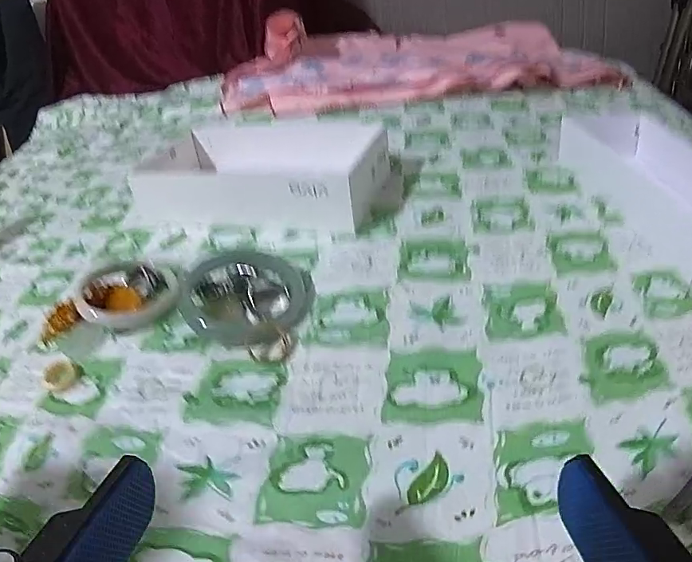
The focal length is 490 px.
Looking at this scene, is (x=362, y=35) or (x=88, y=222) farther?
(x=362, y=35)

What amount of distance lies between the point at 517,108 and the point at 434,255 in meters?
0.301

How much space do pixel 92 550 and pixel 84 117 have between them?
2.676ft

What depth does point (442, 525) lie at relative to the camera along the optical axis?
16.2 cm

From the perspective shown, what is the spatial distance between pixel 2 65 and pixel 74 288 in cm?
82.2

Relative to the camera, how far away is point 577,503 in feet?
0.298

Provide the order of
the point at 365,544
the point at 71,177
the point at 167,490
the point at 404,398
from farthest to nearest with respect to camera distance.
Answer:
the point at 71,177 → the point at 404,398 → the point at 167,490 → the point at 365,544

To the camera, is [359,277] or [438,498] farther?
[359,277]

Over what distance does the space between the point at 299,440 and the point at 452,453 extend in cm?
6.6

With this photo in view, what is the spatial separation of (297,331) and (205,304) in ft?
0.215

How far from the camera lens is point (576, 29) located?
77.6 centimetres

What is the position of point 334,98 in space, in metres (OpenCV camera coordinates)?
(-0.013, -0.207, 0.527)

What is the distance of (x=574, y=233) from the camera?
30.0 centimetres

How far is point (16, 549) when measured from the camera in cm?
15.9

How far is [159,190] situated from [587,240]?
30.8cm

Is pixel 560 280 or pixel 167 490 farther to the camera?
pixel 560 280

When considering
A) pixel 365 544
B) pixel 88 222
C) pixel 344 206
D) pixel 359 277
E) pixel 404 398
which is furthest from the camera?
pixel 88 222

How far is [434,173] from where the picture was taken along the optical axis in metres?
0.383

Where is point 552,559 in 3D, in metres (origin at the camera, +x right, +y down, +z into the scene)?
(0.074, 0.098, 0.144)

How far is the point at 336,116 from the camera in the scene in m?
0.514

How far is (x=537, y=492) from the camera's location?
16.6 cm

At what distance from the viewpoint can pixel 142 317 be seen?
0.892 ft

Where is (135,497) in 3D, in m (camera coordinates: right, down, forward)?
(-0.048, 0.047, 0.094)
